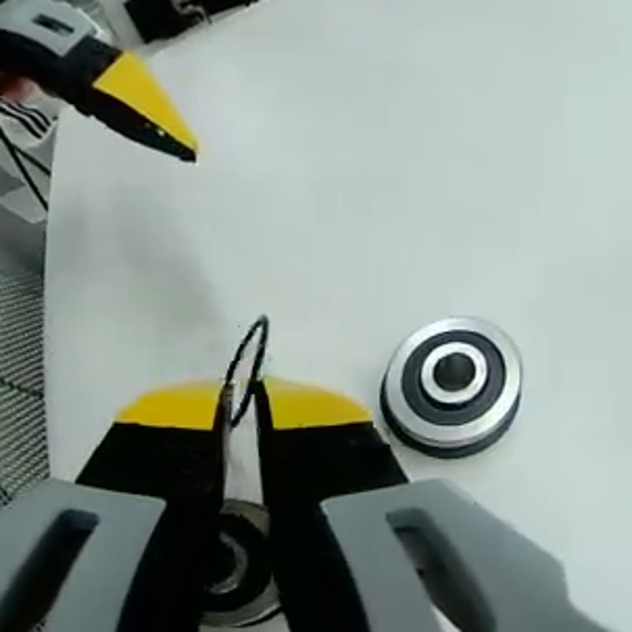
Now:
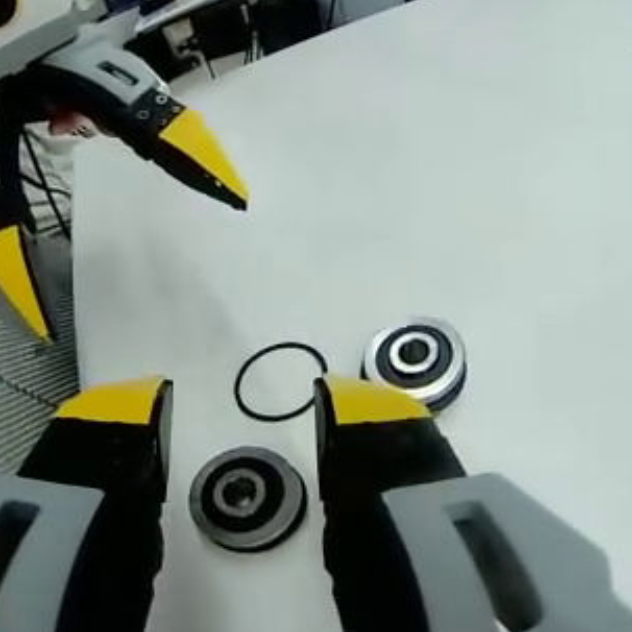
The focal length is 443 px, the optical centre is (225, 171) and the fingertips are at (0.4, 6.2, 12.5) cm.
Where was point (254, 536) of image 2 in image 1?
[241, 614]
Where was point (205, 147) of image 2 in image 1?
[146, 93]
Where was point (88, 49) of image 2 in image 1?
[24, 4]
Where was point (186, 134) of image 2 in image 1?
[124, 81]
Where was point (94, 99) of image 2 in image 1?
[30, 56]
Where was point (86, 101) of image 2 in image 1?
[23, 60]
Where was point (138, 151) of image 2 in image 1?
[79, 107]
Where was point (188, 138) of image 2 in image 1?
[126, 86]
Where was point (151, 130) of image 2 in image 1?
[86, 81]
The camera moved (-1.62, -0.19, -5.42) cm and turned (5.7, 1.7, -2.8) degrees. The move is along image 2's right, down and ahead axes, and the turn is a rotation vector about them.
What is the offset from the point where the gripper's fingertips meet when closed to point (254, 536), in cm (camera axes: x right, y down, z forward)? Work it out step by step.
Same point in image 1: (241, 614)
Lens distortion: too large to triangulate
Estimated depth ≈ 11.1 cm
Right of the camera ≈ 1.0 cm
Down from the camera ≈ 12.2 cm
Offset = (right, down, depth) - fingertips = (1.0, 12.2, 11.1) - (0.4, 6.2, 12.5) = (0.6, 6.0, -1.4) cm
If I closed now, would that point be between the fingertips? no
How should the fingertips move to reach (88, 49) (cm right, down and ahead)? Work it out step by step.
Same point in image 1: (24, 4)
Lens distortion: too large to triangulate
Estimated depth ≈ 21.4 cm
Right of the camera ≈ -7.0 cm
Down from the camera ≈ -6.3 cm
Offset = (right, down, depth) - fingertips = (-7.0, -6.3, 21.4) - (0.4, 6.2, 12.5) = (-7.4, -12.5, 8.9) cm
If I closed now, would that point be between the fingertips? no
